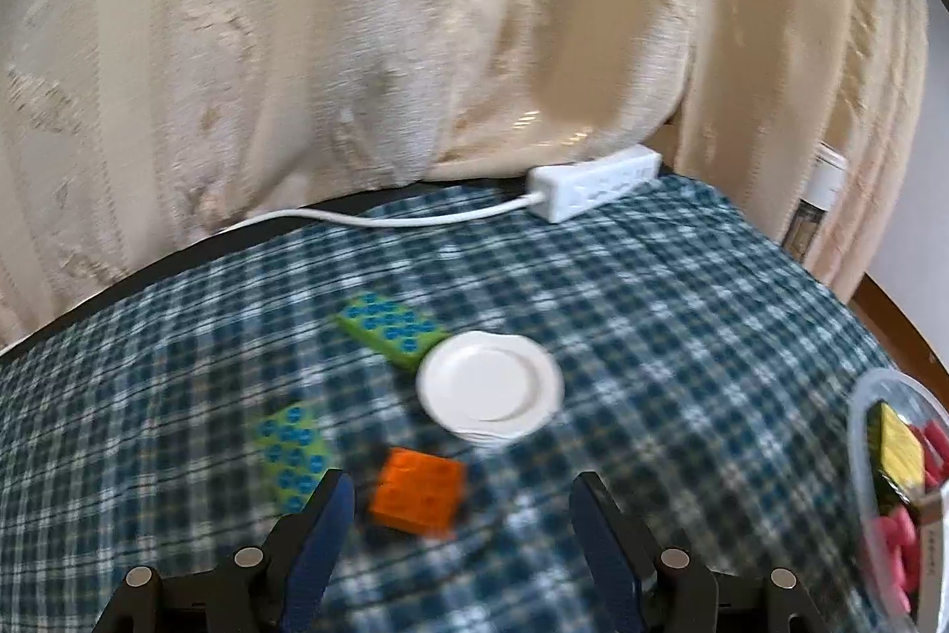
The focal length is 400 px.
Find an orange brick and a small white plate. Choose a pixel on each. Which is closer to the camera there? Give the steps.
Orange brick: at (418, 491), depth ≈ 15.8 cm
Small white plate: at (491, 388), depth ≈ 19.2 cm
Compare the depths: 15.8 < 19.2
Closer: orange brick
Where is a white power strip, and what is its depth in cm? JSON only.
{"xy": [596, 182], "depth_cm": 32.7}
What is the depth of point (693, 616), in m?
0.054
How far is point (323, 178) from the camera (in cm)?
33.0
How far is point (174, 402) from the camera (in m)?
0.210
